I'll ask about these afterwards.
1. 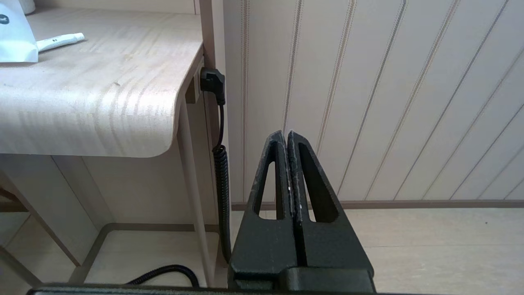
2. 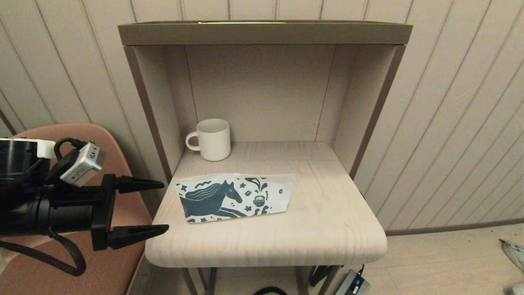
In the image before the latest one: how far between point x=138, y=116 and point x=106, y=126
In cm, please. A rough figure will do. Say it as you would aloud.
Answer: three centimetres
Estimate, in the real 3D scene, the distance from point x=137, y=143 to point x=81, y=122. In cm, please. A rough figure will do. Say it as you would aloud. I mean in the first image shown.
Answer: five centimetres
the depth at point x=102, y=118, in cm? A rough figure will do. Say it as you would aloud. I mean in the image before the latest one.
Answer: twenty-five centimetres
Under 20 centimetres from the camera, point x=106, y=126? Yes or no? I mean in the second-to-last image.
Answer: no
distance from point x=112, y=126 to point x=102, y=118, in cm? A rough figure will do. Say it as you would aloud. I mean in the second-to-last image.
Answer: one centimetre
